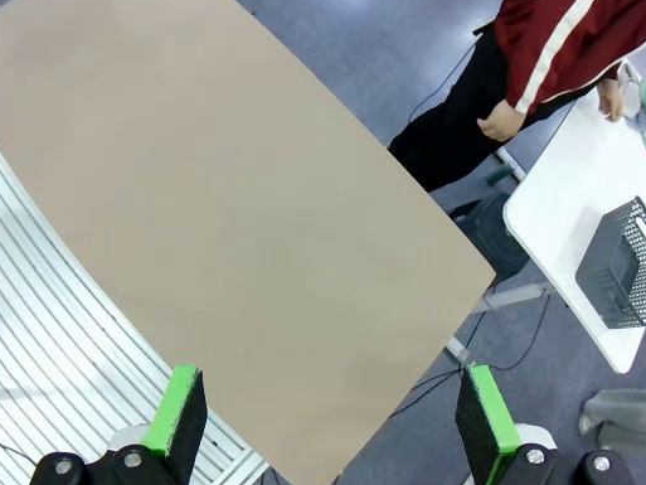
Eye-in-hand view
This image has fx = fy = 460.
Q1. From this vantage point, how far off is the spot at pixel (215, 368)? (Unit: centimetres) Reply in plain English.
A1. Its depth is about 71.4 cm.

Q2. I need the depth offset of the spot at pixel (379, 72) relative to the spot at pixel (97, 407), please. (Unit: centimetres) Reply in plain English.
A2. 138.9 cm more distance.

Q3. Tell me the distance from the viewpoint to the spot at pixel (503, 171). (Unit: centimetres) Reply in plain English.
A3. Maybe 210.7 cm.

